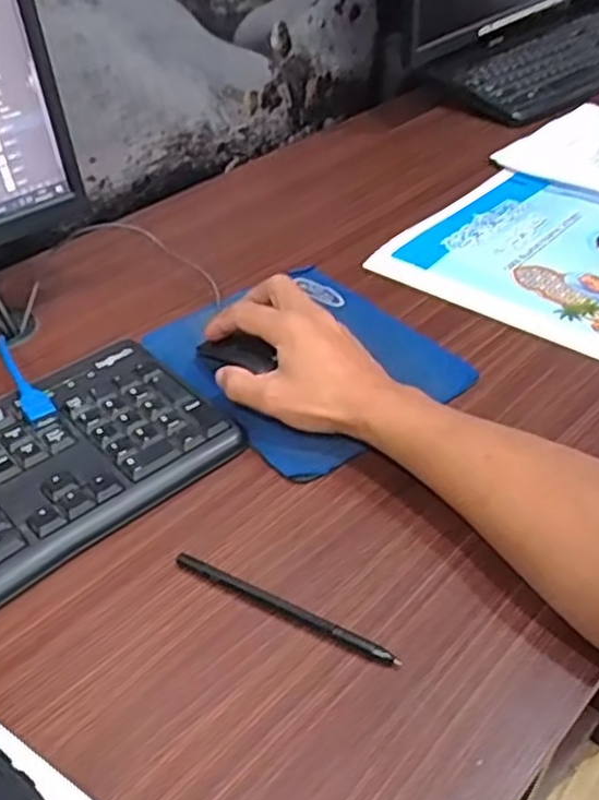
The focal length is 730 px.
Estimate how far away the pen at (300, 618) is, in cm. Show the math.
Opposite edges: (176, 557), (398, 665)
Physical span across the view ≈ 13.4 cm
Span in the image = √((398 − 176)² + (665 − 557)²) = 247 px
Depth = focal length × physical span / span in the image = 730 × 13.4 / 247 = 39.6 cm
